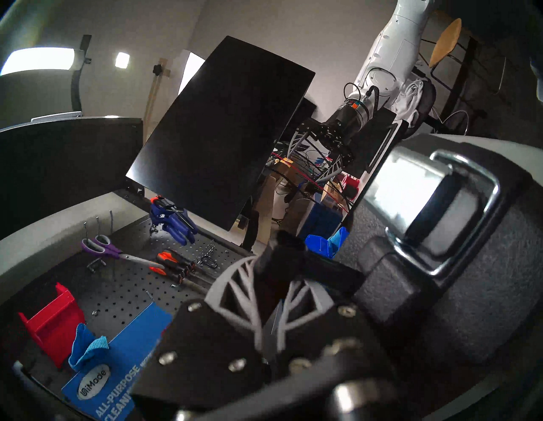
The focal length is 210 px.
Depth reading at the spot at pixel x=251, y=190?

60.0 cm.

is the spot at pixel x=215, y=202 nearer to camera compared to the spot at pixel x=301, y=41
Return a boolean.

True

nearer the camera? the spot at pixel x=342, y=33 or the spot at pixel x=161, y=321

The spot at pixel x=161, y=321.

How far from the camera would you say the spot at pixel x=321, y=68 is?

198.5 cm.

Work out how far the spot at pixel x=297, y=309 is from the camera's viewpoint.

8.3 cm.

